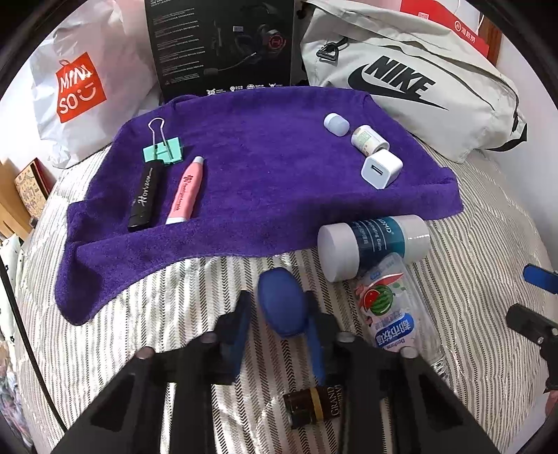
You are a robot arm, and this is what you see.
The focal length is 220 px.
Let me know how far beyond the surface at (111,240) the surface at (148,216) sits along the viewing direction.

About 3.9 cm

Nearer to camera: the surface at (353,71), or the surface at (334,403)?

The surface at (334,403)

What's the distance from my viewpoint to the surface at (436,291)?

About 13.1 cm

